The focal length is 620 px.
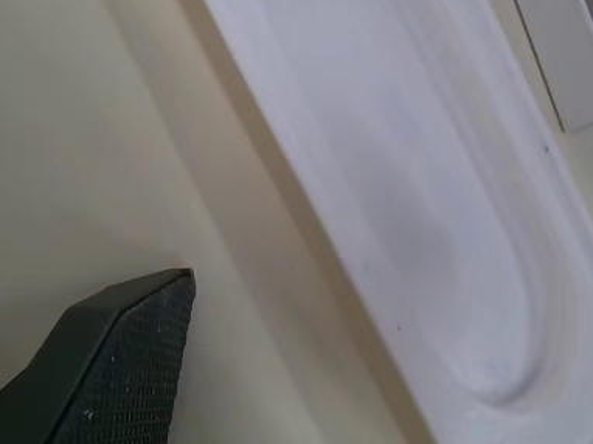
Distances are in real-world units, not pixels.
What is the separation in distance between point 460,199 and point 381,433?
0.215 ft

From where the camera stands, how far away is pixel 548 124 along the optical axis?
0.195m

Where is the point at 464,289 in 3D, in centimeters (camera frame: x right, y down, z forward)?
(4.2, 1.7, 14.8)

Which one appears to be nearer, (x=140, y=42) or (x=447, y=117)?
(x=140, y=42)

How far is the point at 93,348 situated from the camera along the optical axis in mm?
69

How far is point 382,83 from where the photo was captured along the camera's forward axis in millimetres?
153

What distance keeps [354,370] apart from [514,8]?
0.509 feet

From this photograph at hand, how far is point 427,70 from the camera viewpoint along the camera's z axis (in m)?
0.166

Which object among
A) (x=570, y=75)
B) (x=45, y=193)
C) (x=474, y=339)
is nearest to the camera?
(x=45, y=193)

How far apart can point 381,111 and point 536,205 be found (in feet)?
0.200

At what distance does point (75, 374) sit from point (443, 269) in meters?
0.099

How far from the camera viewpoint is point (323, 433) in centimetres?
11.6

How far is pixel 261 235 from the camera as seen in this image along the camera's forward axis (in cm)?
12.0

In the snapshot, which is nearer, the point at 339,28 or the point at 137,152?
the point at 137,152

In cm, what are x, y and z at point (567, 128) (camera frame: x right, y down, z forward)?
(9.5, -3.3, 20.8)

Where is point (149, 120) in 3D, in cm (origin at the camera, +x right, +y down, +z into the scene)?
(-2.6, -1.8, 11.3)

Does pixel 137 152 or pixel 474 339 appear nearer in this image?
pixel 137 152

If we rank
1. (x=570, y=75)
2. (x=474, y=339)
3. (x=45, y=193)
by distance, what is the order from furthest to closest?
(x=570, y=75)
(x=474, y=339)
(x=45, y=193)

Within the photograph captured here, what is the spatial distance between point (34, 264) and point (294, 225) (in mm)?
49

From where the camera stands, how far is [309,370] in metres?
0.118

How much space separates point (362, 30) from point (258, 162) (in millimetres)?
54

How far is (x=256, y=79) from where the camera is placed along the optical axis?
12.5cm

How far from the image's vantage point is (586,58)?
0.668 ft
